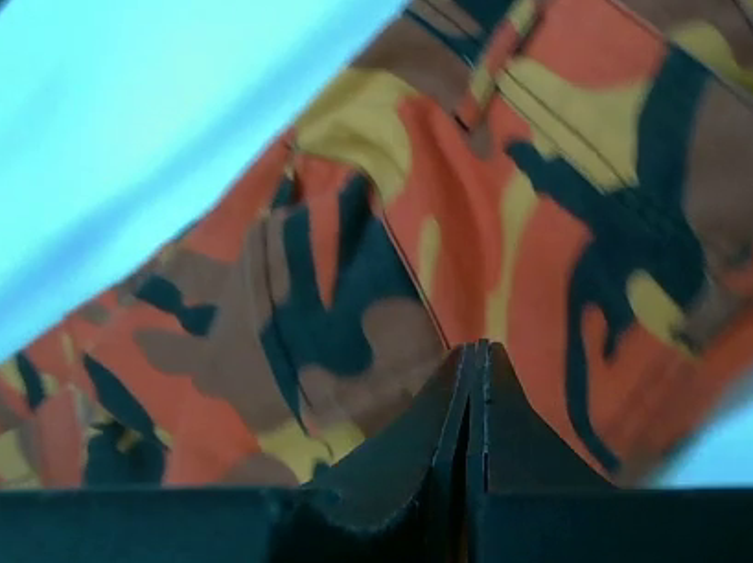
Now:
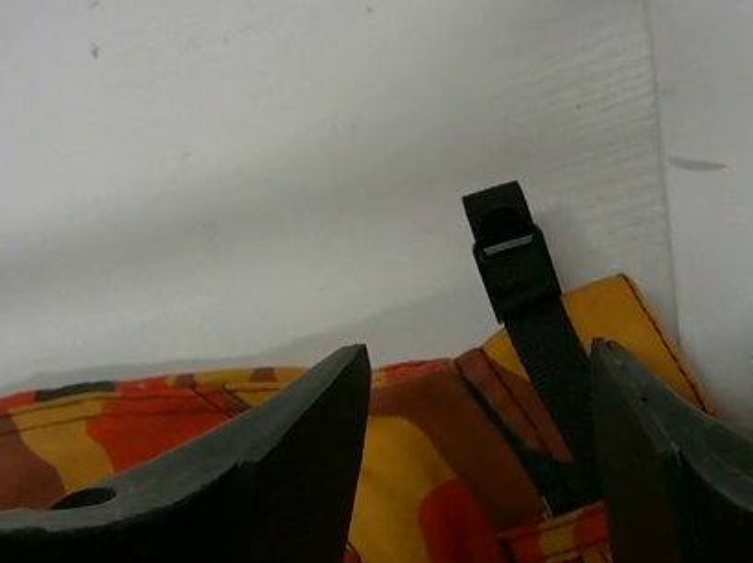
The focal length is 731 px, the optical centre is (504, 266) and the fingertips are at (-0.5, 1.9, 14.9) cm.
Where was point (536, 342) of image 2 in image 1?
out of view
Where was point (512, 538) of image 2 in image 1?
[460, 111]
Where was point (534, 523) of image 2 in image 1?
[469, 87]
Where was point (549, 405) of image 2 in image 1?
[464, 5]
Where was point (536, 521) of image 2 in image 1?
[469, 85]
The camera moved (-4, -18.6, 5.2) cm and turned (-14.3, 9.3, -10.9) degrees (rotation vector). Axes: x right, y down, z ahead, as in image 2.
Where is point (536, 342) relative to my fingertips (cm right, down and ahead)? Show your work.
Same point in image 1: out of view, so can't triangulate
Depth by eye ≈ 16.8 cm
Right of the camera = (x - centre x) × depth / focal length = (536 - 504) × 16.8 / 731 = 0.7 cm
Down from the camera = (y - centre y) × depth / focal length = (342 - 266) × 16.8 / 731 = 1.7 cm
From the fingertips = (right, down, depth) - fingertips = (0.7, 1.7, 16.8) - (-0.5, 1.9, 14.9) = (1.2, -0.2, 1.9) cm
Would closing now pinch that exact spot? maybe
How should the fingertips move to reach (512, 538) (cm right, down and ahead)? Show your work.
Same point in image 1: (460, 111)
Lens distortion: small
With the camera's turn undone = (460, 111) rotated by (14.3, -9.3, 10.9) degrees = (382, -118)
Shift in y = -118 - 538 = -656 px
Pixels from centre = -118 - 266 = -384 px
Depth = (focal length × move down - pixels from centre × move ahead) / shift = (731 × (-18.6) - (-384) × 5.2) / (-656) = (-13596.6 - (-1996.8)) / (-656) = -11599.8 / (-656) = 17.7 cm
Right of the camera = (x - centre x) × depth / focal length = (512 - 504) × 17.7 / 731 = 0.2 cm
Down from the camera = (y - centre y) × depth / focal length = (538 - 266) × 17.7 / 731 = 6.6 cm
From the fingertips = (right, down, depth) - fingertips = (0.2, 6.6, 17.7) - (-0.5, 1.9, 14.9) = (0.7, 4.7, 2.8) cm
Would closing now pinch that exact spot? no
